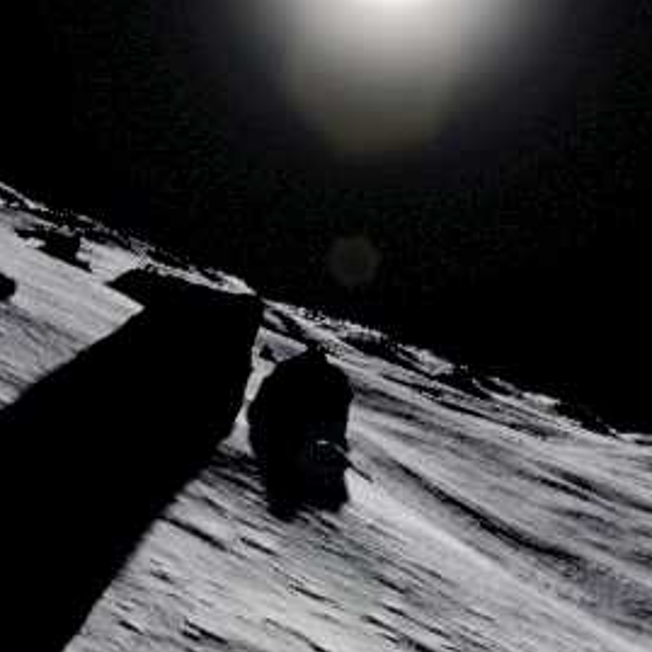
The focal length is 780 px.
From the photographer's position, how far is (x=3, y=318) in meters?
35.5

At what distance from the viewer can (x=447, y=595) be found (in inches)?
1014

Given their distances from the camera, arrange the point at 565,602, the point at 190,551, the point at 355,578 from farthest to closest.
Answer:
the point at 565,602 → the point at 355,578 → the point at 190,551

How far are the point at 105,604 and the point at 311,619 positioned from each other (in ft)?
18.0

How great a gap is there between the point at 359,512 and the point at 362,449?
3926 centimetres

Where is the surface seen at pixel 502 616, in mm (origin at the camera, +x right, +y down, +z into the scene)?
(6153, 10164, 26432)

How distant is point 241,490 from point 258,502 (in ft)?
2.88

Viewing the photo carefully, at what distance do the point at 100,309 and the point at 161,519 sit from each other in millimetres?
39297

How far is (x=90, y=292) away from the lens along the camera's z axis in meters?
72.4

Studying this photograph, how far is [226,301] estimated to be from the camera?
39.4m

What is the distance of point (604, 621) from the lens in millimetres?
61360

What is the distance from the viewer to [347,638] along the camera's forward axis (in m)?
18.3

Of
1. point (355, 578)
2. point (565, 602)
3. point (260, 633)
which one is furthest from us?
point (565, 602)

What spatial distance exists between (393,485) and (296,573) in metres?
43.4

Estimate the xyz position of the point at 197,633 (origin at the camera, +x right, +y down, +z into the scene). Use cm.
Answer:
(-256, 624, 1548)

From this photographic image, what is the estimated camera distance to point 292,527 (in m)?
25.9

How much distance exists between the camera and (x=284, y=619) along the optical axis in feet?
58.7

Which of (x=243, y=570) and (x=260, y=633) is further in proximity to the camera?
(x=243, y=570)

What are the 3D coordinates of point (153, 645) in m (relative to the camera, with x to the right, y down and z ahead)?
(-3.18, 6.00, 14.34)

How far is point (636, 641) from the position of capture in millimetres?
58775

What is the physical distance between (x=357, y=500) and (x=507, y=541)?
43.4 m

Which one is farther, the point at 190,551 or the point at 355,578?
the point at 355,578

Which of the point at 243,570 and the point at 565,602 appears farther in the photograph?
the point at 565,602
